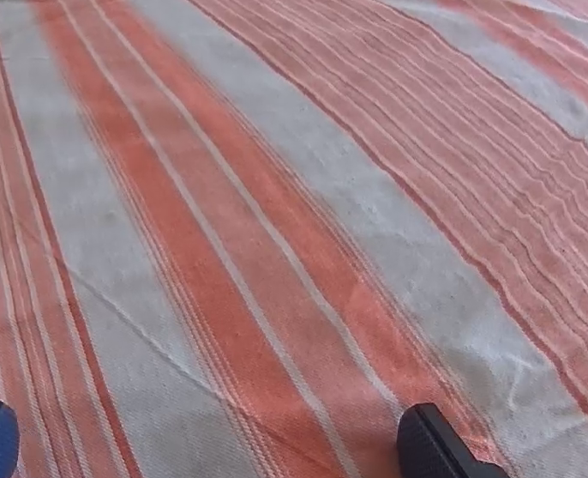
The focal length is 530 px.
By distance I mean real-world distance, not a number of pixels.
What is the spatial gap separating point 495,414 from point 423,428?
30 millimetres

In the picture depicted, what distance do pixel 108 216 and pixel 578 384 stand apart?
15.2 cm

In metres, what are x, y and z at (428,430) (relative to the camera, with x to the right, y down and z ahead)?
(0.029, 0.039, 0.103)

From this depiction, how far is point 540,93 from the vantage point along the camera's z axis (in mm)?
207

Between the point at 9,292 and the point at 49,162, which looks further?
the point at 49,162

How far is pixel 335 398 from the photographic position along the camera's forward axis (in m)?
0.125

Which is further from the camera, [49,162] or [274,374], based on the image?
[49,162]

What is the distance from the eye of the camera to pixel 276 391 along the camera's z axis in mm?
127

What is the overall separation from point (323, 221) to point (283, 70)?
0.281 feet

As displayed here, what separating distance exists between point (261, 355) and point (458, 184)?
0.289ft

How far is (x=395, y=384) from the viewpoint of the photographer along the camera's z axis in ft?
0.418

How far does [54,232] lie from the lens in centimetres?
16.1

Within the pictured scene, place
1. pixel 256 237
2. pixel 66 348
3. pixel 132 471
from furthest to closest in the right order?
pixel 256 237 > pixel 66 348 > pixel 132 471

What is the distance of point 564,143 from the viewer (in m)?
0.185

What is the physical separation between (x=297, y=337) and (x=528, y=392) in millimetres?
64

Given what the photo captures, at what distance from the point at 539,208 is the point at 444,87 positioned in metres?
0.069

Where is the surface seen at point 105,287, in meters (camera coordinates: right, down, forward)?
(-0.055, 0.014, 0.147)

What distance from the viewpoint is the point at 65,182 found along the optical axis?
176mm

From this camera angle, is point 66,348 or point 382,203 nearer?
point 66,348

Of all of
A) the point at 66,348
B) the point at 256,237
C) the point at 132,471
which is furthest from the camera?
the point at 256,237

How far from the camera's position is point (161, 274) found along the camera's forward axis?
0.492 ft

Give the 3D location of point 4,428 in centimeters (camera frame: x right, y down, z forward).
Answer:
(-6.1, 4.1, 9.6)

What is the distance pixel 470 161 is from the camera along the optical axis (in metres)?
0.178
